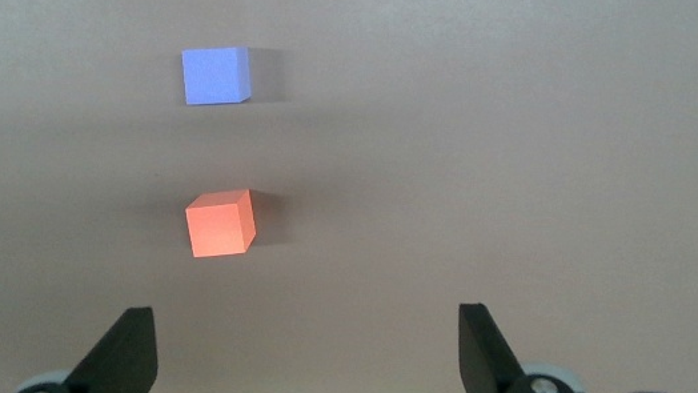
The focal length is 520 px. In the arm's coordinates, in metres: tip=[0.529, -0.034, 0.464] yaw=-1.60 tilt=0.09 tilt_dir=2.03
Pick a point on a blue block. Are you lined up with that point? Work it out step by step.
Blue block: pixel (215, 71)
Going straight down, the gripper lands at: (358, 114)
Offset right in the image: about -0.153 m
Offset up in the image: about 0.058 m
Image right, in the arm's axes = (cos(yaw), sin(yaw)) = (cos(-1.60), sin(-1.60)) = (-0.029, -1.000)
Image up, in the arm's axes = (-sin(yaw), cos(yaw)) = (1.000, -0.029)
Move = offset right * image right + offset up * image up = -0.153 * (-0.029, -1.000) + 0.058 * (1.000, -0.029) = (0.062, 0.151) m
Goal = tip + move = (0.529, -0.034) + (0.062, 0.151) = (0.591, 0.117) m
Distance to move = sqrt(0.062^2 + 0.151^2) = 0.163 m
Lined up (within 0.02 m)? 0.163 >= 0.02, so no
